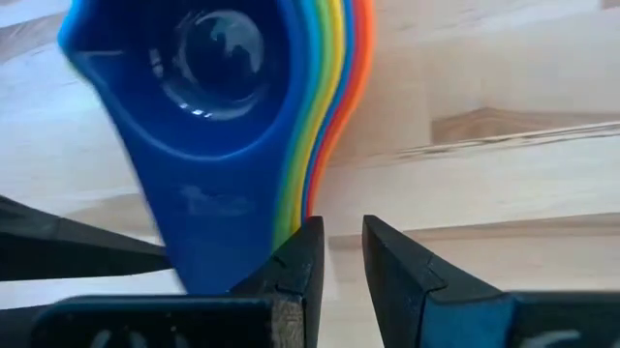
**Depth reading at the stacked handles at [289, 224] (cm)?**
9.9 centimeters

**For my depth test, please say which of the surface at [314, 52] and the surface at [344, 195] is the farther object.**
the surface at [344, 195]

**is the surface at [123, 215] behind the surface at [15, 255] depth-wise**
yes

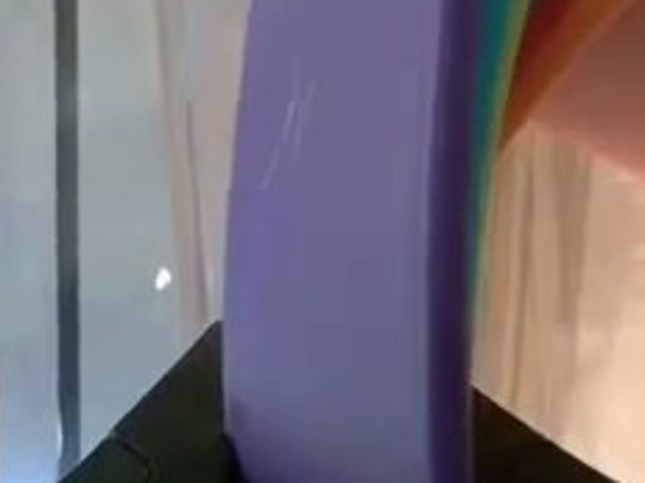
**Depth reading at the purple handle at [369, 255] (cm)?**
6.1 centimeters

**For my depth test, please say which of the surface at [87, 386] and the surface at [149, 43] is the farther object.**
the surface at [87, 386]

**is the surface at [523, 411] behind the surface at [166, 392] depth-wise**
yes

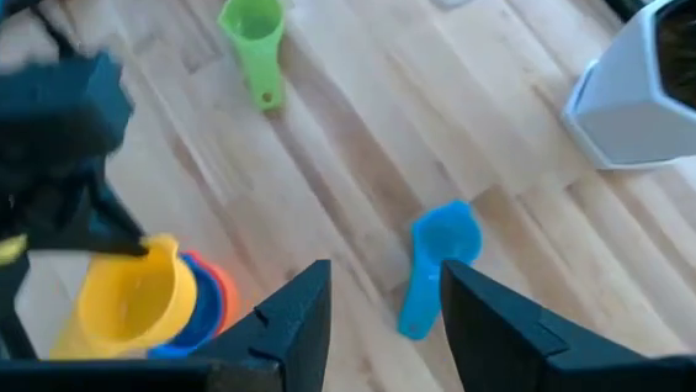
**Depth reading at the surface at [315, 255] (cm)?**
40.8 centimeters

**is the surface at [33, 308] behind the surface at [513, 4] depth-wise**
no

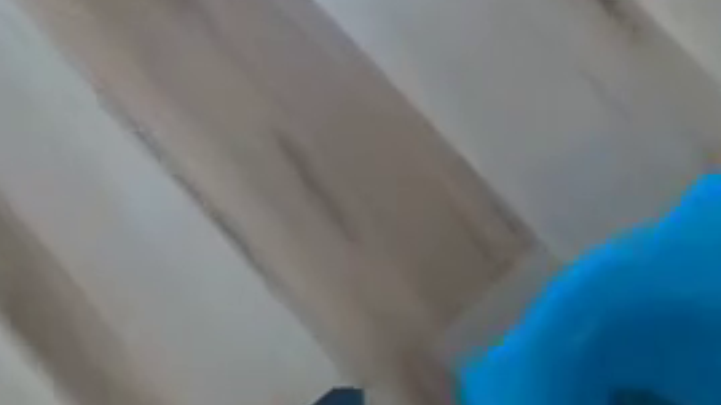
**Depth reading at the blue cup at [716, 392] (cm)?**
13.7 centimeters

